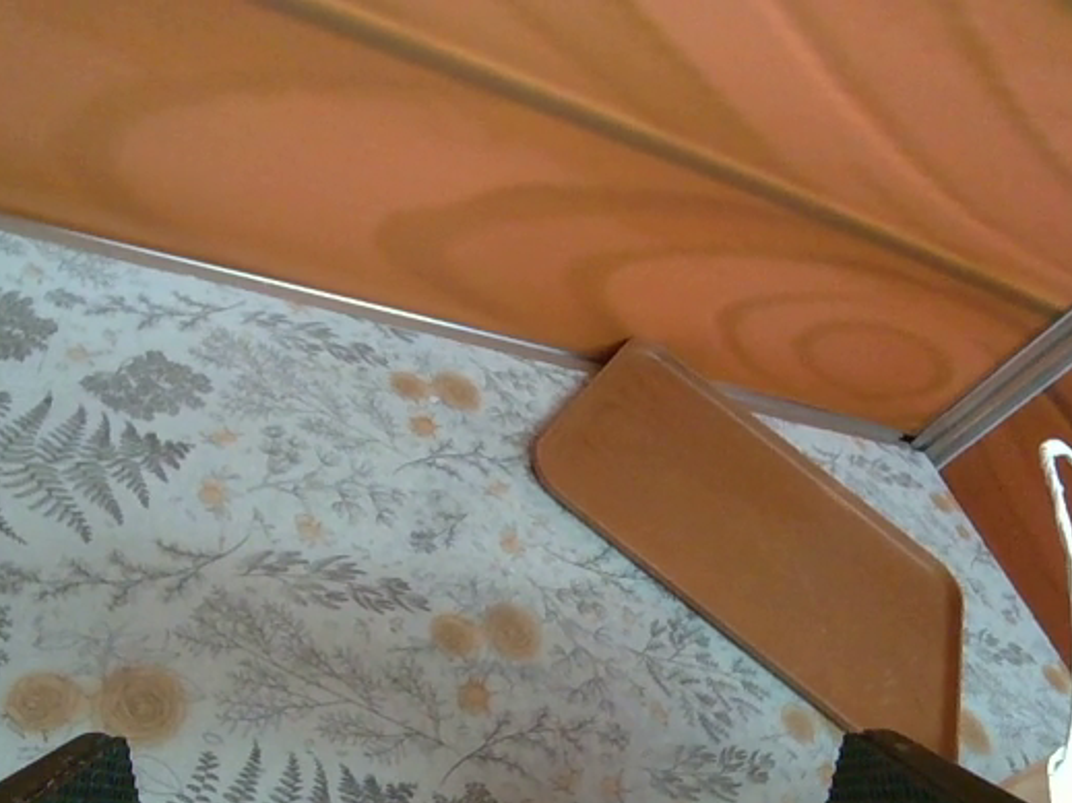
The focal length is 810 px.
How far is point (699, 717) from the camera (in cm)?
51.1
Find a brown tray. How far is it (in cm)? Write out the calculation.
Location: (649, 455)
Edge pixels: (574, 398), (957, 696)
Size in the image = sqrt((957 - 574)^2 + (696 - 398)^2) = 485 px
Real size: about 38.6 cm
Depth = focal length * real size / size in the image = 810 * 38.6 / 485 = 64.5 cm
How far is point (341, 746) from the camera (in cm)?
39.8
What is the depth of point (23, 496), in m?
0.405
